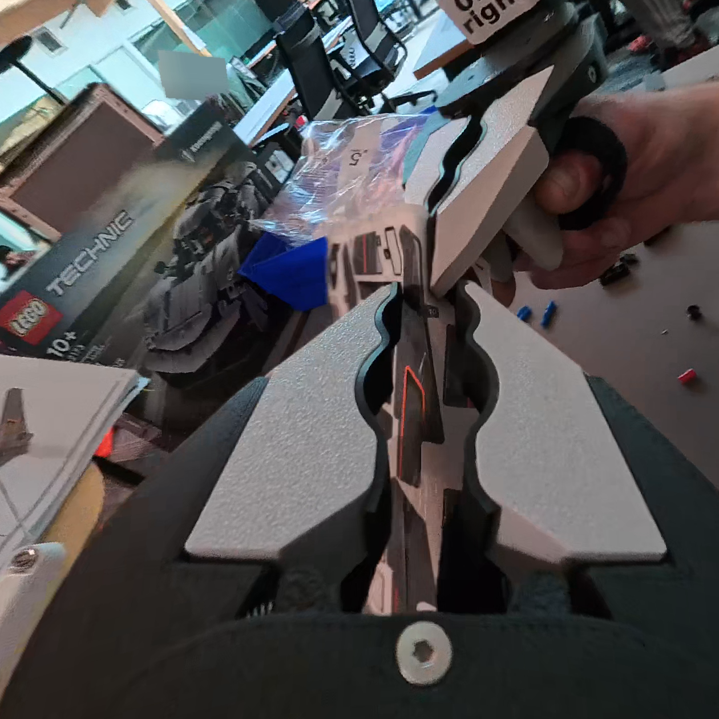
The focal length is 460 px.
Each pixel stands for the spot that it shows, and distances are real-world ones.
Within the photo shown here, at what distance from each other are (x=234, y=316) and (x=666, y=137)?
53.7 centimetres

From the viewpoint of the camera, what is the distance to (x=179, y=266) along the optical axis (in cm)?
58.5

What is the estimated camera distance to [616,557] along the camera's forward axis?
59mm

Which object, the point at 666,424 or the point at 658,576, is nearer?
the point at 658,576

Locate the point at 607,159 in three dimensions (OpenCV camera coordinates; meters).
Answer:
(0.094, -0.076, 0.157)

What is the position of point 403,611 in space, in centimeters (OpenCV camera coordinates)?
(1.4, 7.5, 14.3)

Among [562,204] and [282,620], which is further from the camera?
[562,204]

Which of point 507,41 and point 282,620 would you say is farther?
point 507,41

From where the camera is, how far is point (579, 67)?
143 millimetres

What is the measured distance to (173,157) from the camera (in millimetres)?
594

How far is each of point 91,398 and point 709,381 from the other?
16.14 inches

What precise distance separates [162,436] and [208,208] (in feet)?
0.94

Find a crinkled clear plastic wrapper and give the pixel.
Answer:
(342, 172)

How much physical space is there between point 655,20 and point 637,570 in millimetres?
2165

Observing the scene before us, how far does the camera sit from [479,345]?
0.329ft

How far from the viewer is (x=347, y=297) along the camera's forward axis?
6.45 inches

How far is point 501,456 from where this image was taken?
0.07m

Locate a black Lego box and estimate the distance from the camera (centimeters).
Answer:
(58, 290), 50.3 centimeters

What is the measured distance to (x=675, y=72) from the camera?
43.6 cm

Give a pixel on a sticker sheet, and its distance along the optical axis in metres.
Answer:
[413, 403], 0.139 metres
